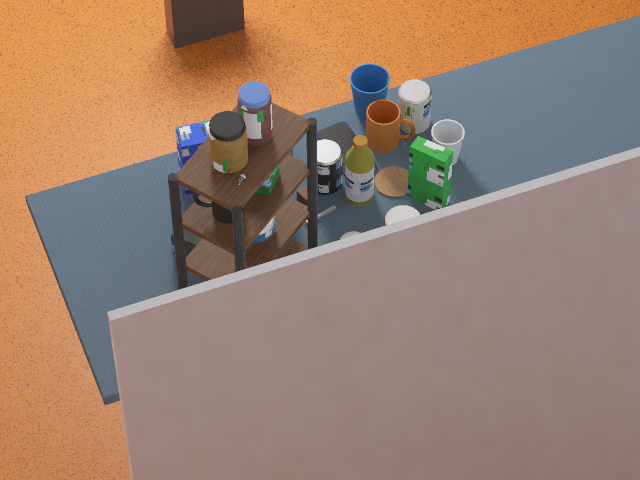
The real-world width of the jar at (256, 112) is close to 0.06 meters.
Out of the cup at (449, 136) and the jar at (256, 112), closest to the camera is the jar.
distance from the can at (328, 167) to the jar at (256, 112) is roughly 0.51 meters
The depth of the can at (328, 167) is 4.40 meters.
